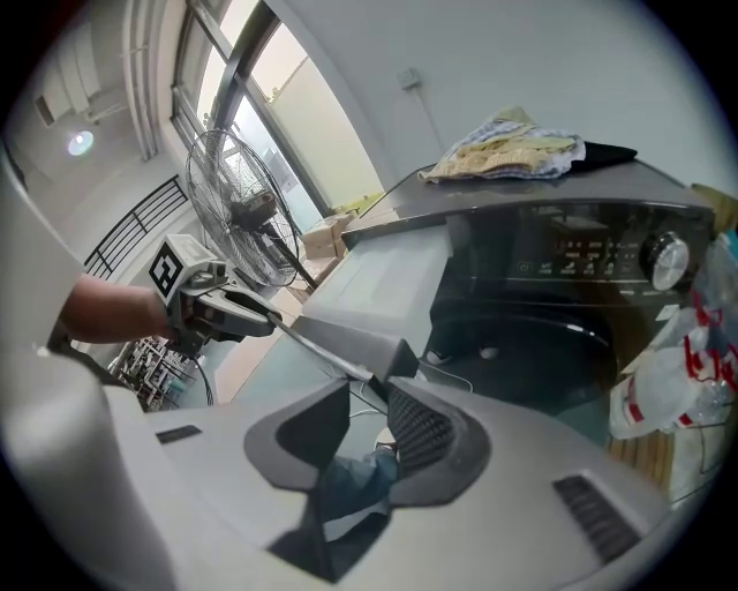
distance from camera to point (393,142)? 28.3 in
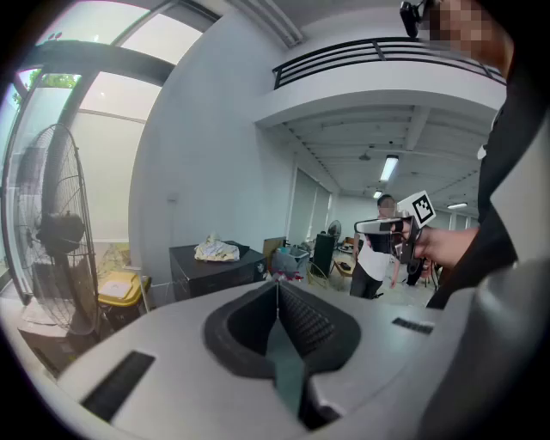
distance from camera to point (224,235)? 58.6 in
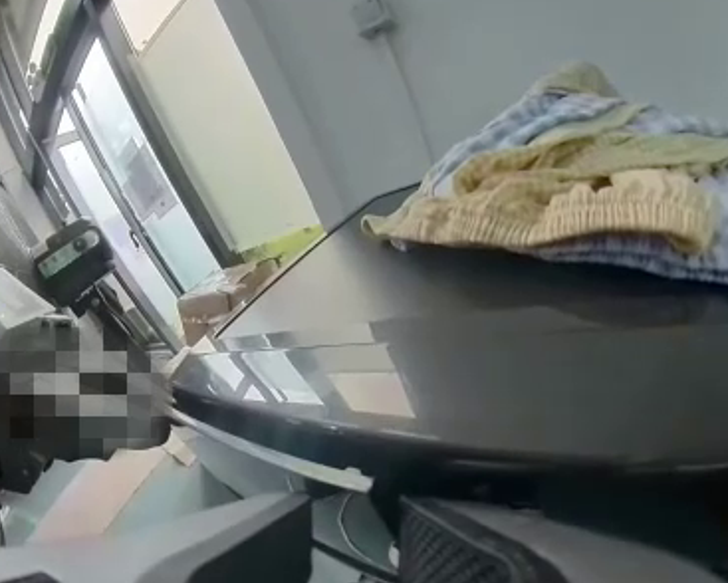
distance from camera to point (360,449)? 3.9 in
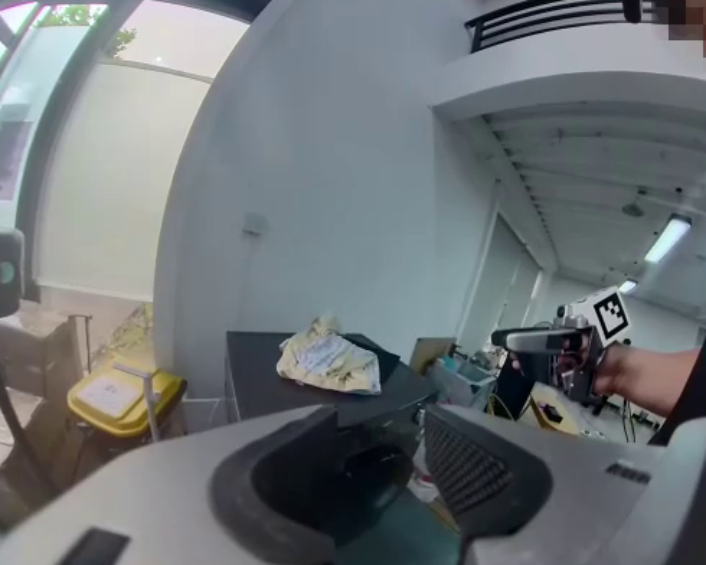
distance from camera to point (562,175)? 59.9 in
